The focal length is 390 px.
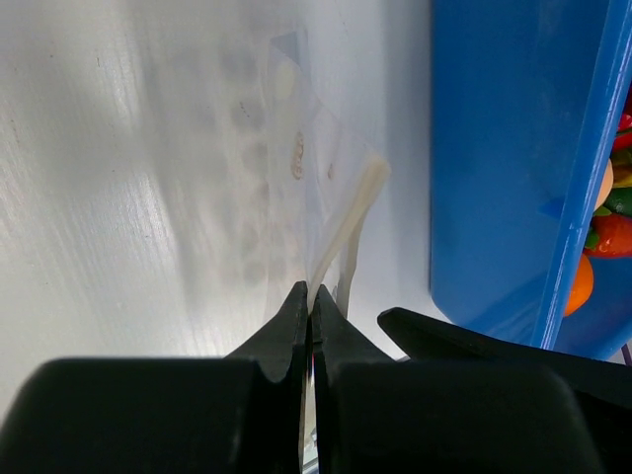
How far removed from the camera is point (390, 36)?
9.14 inches

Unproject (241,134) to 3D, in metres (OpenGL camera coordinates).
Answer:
(-0.041, 0.057, -0.209)

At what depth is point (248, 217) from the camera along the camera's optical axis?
0.764 ft

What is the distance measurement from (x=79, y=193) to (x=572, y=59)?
226mm

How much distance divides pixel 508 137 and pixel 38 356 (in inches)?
10.96

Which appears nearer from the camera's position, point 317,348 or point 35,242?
point 317,348

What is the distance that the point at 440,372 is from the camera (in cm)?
3.4

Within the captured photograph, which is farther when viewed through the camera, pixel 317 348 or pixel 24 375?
pixel 24 375

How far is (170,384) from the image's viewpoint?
0.033m

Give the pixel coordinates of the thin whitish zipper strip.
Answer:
(348, 222)

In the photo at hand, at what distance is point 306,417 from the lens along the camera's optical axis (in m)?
0.106

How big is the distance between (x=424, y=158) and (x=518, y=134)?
0.094 meters

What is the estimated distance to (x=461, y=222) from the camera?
28.2 centimetres

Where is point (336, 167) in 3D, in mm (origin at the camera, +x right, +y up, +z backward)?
(12, 47, -247)

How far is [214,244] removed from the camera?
228 mm

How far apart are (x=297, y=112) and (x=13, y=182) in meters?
0.141

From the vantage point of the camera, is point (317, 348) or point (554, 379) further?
point (317, 348)

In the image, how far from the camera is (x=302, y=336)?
9.3cm
